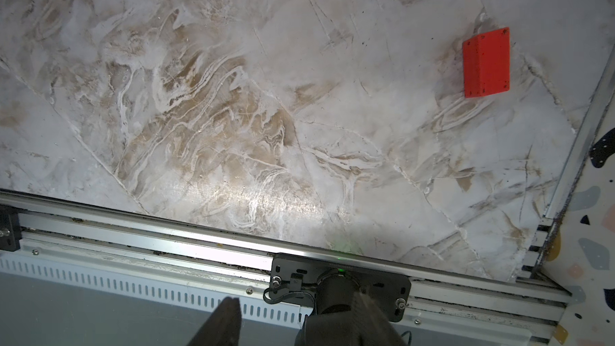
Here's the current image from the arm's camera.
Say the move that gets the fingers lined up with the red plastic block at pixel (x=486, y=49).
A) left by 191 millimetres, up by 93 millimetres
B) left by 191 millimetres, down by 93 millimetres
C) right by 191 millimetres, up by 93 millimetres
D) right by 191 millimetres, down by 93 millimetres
C
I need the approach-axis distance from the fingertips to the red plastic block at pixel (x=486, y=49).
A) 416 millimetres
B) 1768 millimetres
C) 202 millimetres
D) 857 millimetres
C
